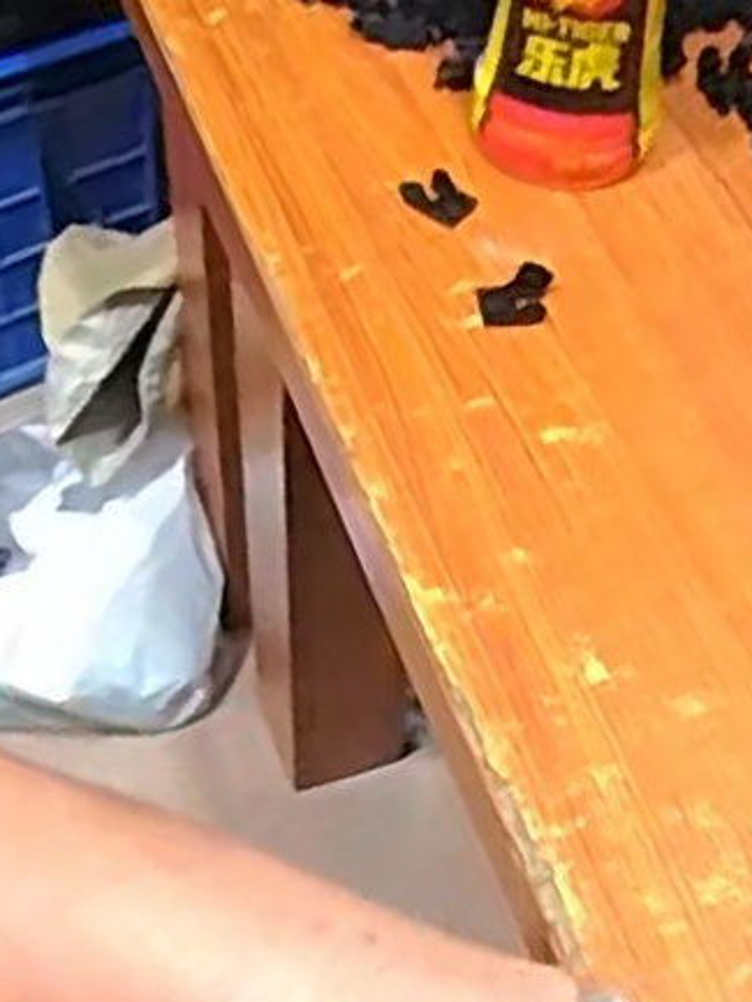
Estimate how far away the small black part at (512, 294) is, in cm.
51.8
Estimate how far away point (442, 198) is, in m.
0.55
